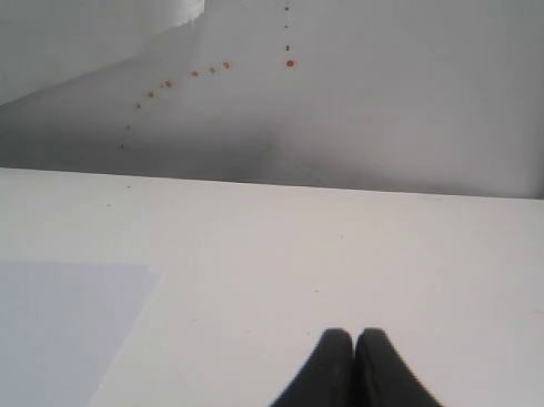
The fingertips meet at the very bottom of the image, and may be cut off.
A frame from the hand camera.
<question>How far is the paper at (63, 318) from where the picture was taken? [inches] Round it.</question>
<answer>18 inches</answer>
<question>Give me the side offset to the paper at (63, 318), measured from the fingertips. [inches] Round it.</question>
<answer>left 9 inches</answer>
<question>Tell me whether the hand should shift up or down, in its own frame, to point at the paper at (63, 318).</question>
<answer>down</answer>
